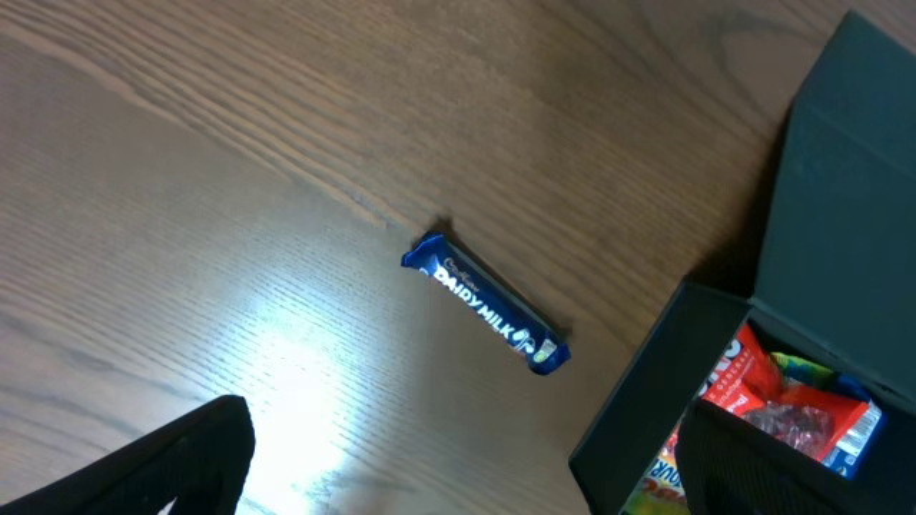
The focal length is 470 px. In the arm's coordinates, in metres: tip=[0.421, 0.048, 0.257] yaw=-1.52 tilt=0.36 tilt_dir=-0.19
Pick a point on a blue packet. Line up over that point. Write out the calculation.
Blue packet: at (437, 258)
Spot straight below the gripper: (430, 269)
Gap right in the image ≈ 0.005 m
Gap up in the image ≈ 0.008 m
Image right, in the arm's axes = (cos(yaw), sin(yaw)) = (cos(-1.52), sin(-1.52)) = (0.051, -0.999)
Image up, in the arm's axes = (-sin(yaw), cos(yaw)) = (0.999, 0.051)
Move = gap right × image right + gap up × image up = 0.005 × (0.051, -0.999) + 0.008 × (0.999, 0.051) = (0.008, -0.005) m
Goal = tip + move = (0.421, 0.048) + (0.008, -0.005) = (0.429, 0.043) m
Length of the move = √(0.008² + (-0.005)²) = 0.009 m
Already lined up (within 0.02 m)? 0.009 < 0.02, so yes
